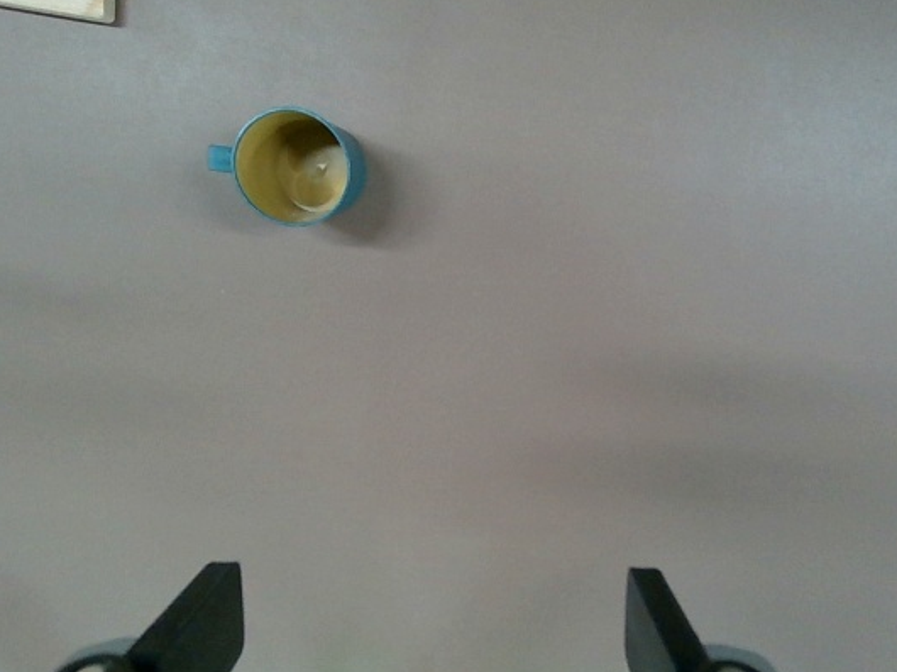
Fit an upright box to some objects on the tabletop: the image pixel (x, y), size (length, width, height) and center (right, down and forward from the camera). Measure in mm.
1. blue mug: [293, 166], [92, 83, 91], [-111, -130, 512] mm

